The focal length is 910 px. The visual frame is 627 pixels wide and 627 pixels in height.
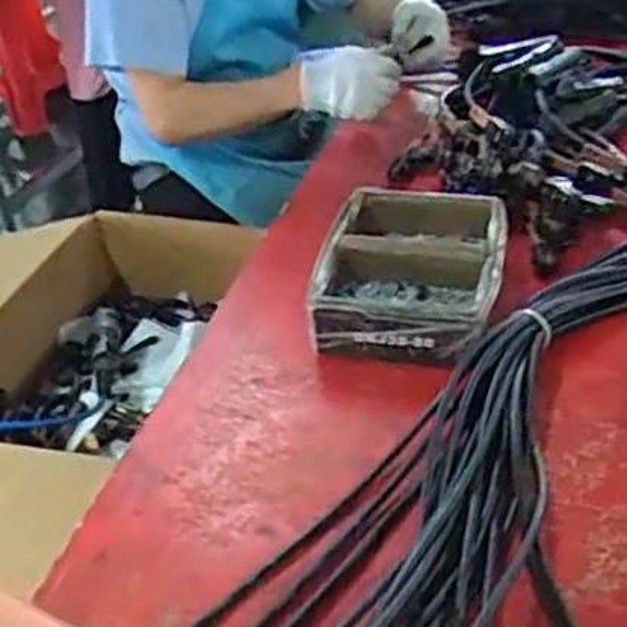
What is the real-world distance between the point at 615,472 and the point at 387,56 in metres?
0.758

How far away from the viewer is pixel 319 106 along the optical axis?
1.377 metres

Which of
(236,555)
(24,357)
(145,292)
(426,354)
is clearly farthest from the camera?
(145,292)

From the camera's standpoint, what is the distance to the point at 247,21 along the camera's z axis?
136.2cm

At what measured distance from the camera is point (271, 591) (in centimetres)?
71.2

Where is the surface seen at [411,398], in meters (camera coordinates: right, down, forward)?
(0.098, 0.084, 0.895)

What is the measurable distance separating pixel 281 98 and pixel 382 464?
0.635 meters

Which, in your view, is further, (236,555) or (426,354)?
(426,354)

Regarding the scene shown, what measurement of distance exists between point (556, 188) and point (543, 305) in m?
0.241

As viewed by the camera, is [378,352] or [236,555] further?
[378,352]

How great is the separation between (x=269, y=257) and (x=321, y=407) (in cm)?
32.1

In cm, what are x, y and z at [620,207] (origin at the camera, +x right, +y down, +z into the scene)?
(37.2, -12.8, 109.7)

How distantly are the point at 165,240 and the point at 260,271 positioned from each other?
31.3 cm

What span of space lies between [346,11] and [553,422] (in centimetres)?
94.3

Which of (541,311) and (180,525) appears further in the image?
(541,311)

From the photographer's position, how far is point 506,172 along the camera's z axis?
3.729ft

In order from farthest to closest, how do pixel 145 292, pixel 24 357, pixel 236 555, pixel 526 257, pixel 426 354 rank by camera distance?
pixel 145 292, pixel 24 357, pixel 526 257, pixel 426 354, pixel 236 555

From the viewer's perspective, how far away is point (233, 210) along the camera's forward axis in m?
1.450

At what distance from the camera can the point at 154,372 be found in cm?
134.8

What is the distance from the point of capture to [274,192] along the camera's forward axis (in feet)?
4.659

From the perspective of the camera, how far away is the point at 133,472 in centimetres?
83.9

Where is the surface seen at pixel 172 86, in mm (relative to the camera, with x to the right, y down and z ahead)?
(-195, -315, 1297)

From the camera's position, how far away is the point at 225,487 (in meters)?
0.816
